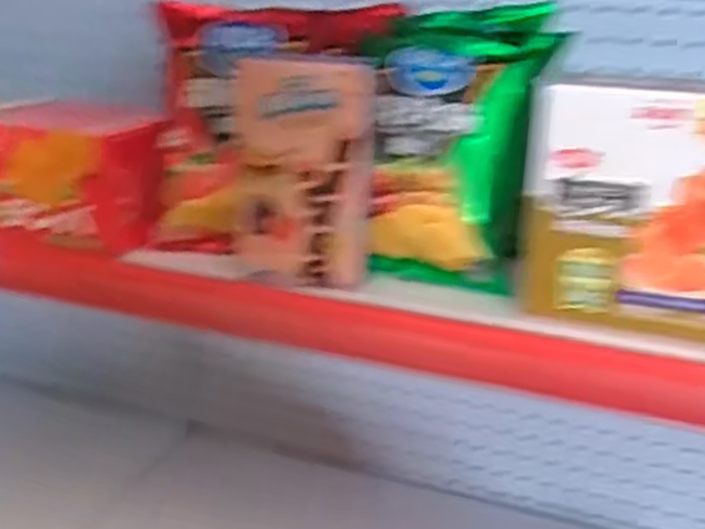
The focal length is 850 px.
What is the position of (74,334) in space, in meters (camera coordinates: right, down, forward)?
(-0.546, 0.138, 1.657)

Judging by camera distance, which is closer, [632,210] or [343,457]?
[632,210]

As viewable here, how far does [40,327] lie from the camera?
164.3 cm

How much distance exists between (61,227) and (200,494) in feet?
1.897

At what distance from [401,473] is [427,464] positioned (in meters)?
0.030

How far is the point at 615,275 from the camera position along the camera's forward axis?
0.516m

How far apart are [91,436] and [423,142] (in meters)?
1.467

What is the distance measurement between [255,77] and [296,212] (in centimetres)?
9.1

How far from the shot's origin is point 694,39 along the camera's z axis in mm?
713

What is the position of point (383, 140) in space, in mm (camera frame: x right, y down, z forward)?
(21, -83, 572)

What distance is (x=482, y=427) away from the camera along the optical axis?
2.968 feet

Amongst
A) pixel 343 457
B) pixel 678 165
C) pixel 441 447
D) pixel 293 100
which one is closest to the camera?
pixel 678 165

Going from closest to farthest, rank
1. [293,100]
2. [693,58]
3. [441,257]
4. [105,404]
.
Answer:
[293,100] < [441,257] < [693,58] < [105,404]

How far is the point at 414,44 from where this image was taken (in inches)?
24.42

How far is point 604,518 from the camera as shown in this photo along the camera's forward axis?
877 mm

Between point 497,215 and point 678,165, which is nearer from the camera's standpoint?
point 678,165

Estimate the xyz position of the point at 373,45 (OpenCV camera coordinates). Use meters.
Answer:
(0.016, -0.162, 0.630)

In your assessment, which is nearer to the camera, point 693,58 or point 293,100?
point 293,100

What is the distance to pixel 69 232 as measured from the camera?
649 millimetres

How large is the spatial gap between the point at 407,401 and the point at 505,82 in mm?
446

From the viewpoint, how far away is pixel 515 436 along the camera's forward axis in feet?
2.938

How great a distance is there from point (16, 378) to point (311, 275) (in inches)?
53.55

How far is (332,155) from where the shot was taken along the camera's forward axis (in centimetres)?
54.3
